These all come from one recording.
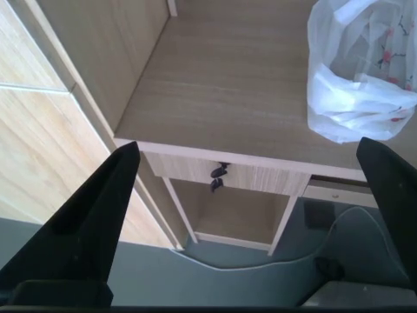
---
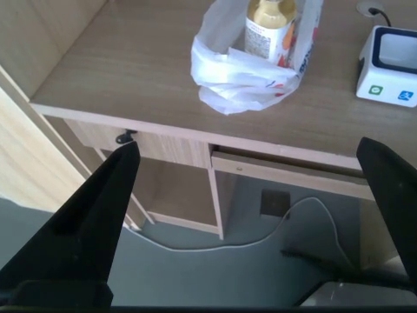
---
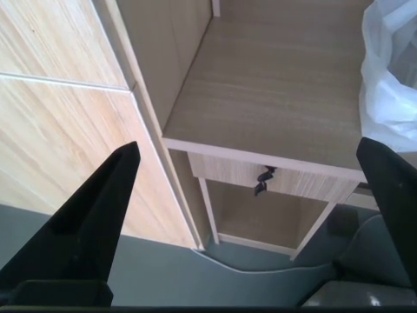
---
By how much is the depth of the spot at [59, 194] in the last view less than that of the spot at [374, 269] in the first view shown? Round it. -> 17cm
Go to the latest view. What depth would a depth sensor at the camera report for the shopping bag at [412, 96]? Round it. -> about 35cm
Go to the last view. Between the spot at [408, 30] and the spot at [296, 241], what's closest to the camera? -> the spot at [408, 30]
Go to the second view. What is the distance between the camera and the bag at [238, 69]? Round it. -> about 42cm
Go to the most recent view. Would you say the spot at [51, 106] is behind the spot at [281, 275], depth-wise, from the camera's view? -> nope
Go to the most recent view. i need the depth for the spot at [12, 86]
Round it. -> about 41cm
